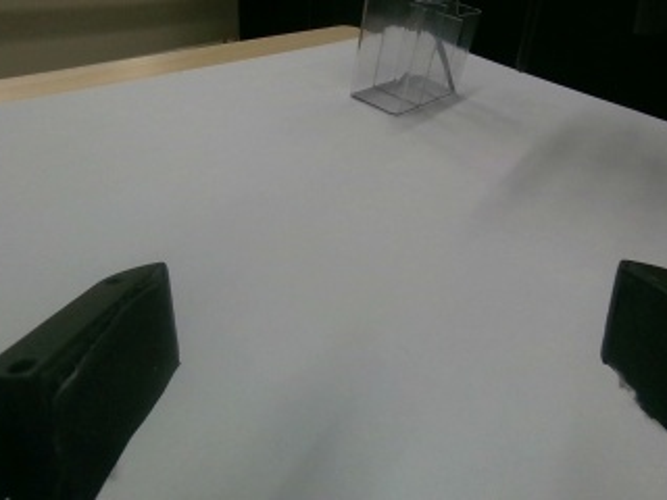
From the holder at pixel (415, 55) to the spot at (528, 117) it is 15.8 cm.
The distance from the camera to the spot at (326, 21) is 137.3 cm.
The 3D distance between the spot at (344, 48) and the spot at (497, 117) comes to 21.5 cm.
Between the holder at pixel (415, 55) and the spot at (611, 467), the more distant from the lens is the holder at pixel (415, 55).
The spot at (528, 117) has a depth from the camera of 47.6 cm.
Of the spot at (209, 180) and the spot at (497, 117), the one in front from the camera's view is the spot at (209, 180).
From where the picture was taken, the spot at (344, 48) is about 56.1 cm away.
